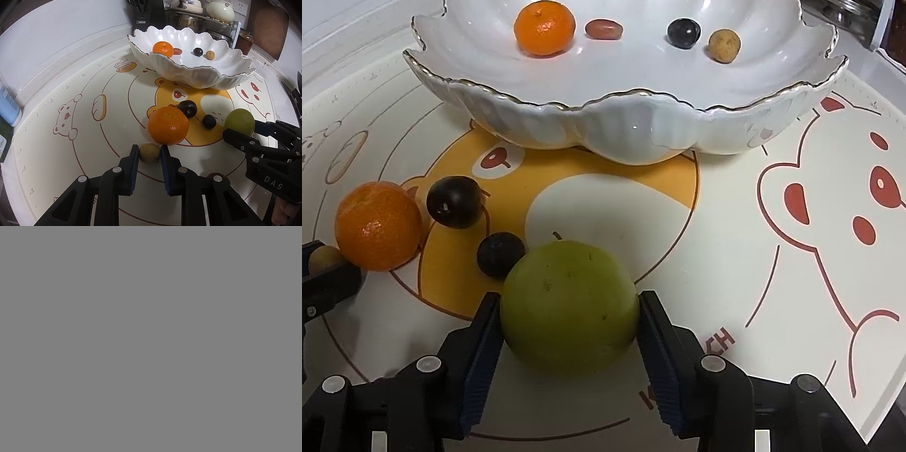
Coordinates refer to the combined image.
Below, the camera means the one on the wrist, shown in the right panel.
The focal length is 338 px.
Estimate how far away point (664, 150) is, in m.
0.130
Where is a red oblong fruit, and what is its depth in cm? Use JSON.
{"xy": [604, 29], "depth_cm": 24.7}
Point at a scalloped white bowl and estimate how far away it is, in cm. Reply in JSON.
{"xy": [619, 120], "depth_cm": 10.9}
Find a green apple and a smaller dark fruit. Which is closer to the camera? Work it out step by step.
Green apple: at (569, 305), depth ≈ 9.3 cm
Smaller dark fruit: at (500, 253), depth ≈ 14.0 cm
Compare the depths: 9.3 < 14.0
Answer: green apple
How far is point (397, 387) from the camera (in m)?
0.063
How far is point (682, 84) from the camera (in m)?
0.214
